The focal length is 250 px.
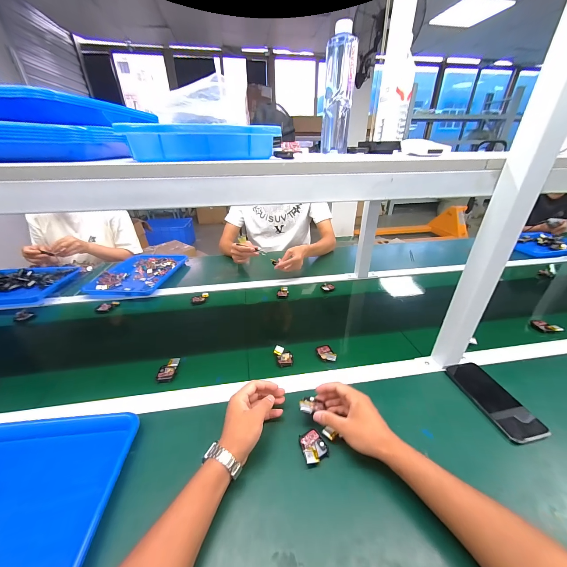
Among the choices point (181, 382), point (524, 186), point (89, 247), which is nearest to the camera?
point (524, 186)

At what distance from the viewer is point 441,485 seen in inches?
11.88

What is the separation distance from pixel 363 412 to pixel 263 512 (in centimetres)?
19.3

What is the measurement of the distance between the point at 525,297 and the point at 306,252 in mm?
1386

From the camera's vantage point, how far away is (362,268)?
2.874 ft

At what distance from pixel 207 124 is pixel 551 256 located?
1.401 meters

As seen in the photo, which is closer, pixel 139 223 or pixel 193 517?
pixel 193 517

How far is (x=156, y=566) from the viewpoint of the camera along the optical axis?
0.251 metres

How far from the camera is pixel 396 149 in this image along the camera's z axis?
1.783 feet

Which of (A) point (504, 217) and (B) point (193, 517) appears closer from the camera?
(B) point (193, 517)

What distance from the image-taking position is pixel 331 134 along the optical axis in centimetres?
54.8

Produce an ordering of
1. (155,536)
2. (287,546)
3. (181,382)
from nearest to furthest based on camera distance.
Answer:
(155,536), (287,546), (181,382)

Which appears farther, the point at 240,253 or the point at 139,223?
the point at 139,223

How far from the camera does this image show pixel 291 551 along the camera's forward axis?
303 mm

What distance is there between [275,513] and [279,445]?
0.086m

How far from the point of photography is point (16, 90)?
1.086ft

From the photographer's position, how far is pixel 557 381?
50.0 cm

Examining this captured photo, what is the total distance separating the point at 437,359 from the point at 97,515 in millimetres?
634

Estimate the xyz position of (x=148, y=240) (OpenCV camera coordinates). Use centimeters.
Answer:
(-126.5, -40.0, 230.2)

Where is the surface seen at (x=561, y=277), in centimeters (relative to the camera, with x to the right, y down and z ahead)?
(116.2, -2.7, 103.0)

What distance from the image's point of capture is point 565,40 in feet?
0.966

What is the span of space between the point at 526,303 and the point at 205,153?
6.063 feet

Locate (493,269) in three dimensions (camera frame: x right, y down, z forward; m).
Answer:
(0.361, -0.024, 0.422)
